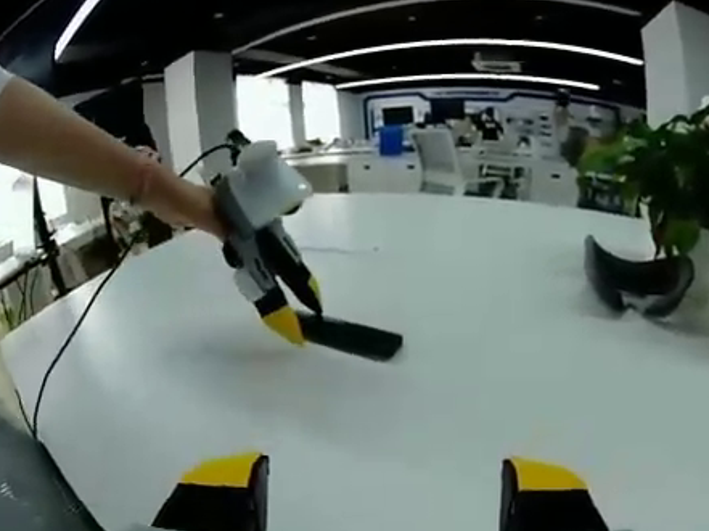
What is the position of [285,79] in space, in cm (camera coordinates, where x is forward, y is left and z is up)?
(539.6, 128.6, 336.5)

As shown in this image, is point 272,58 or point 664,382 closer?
point 664,382

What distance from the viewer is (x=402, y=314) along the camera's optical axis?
405 millimetres

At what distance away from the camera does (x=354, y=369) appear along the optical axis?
12.49 inches

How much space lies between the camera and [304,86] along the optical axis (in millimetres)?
5359

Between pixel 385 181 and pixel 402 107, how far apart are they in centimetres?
316.4

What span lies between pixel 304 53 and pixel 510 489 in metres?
5.812

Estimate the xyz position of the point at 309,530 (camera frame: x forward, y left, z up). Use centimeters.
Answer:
(16.5, 3.2, -16.5)

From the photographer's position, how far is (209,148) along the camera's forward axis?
143.83 inches

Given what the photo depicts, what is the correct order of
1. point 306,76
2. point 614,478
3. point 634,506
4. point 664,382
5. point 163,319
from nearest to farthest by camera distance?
point 634,506
point 614,478
point 664,382
point 163,319
point 306,76

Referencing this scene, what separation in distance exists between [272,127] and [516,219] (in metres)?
5.401

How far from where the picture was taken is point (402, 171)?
8.678 ft

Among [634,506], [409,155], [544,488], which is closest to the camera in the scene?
[544,488]

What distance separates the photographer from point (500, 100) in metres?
4.920

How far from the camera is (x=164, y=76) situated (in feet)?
10.894

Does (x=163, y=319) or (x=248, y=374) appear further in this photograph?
(x=163, y=319)

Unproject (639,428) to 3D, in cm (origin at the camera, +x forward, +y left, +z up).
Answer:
(18.3, -23.6, -13.1)

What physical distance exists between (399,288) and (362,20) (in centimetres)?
438.5

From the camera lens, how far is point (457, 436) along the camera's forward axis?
0.226 m

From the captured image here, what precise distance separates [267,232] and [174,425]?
0.215 m

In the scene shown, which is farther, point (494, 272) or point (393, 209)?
point (393, 209)

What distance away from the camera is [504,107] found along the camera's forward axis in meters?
4.912

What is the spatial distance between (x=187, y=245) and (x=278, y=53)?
16.147 ft
